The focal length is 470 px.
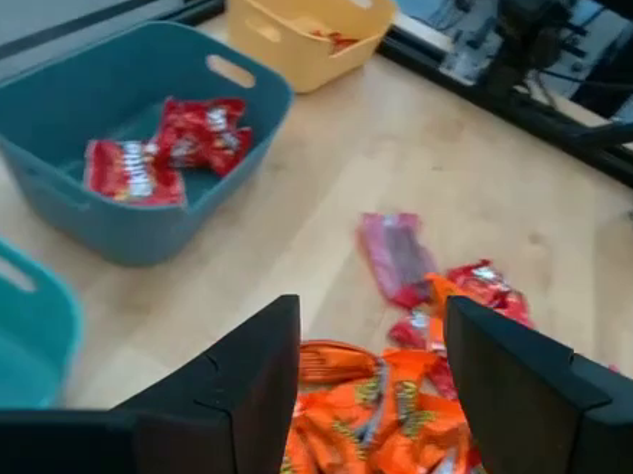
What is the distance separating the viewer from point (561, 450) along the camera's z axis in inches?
2.40

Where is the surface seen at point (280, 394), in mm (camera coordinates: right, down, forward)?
(-7, 29, 87)

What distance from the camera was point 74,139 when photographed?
0.37m

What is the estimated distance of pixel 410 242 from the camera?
426 millimetres

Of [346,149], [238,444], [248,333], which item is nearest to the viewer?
[238,444]

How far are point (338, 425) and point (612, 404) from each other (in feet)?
0.77

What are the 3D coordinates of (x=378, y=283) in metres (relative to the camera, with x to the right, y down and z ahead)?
(0.052, 0.039, 0.390)

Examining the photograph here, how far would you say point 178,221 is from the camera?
0.999 feet

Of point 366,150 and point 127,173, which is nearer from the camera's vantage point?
point 127,173

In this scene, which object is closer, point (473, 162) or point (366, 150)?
point (366, 150)

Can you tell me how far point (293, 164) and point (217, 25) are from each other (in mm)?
253

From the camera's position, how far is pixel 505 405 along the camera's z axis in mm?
76

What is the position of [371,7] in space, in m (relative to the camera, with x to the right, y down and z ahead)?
(0.073, -0.303, 0.613)

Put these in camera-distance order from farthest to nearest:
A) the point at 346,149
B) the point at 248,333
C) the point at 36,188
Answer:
1. the point at 346,149
2. the point at 36,188
3. the point at 248,333

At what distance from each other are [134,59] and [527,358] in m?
0.41

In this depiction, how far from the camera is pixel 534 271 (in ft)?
1.50

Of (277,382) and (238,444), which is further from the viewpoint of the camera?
(277,382)

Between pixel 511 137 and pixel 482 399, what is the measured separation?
0.60 metres

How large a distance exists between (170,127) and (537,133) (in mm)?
499

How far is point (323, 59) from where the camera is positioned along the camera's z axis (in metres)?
0.50

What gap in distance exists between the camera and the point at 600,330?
1.406 feet

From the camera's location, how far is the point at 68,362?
0.21 meters

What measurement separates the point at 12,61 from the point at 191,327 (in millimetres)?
1759
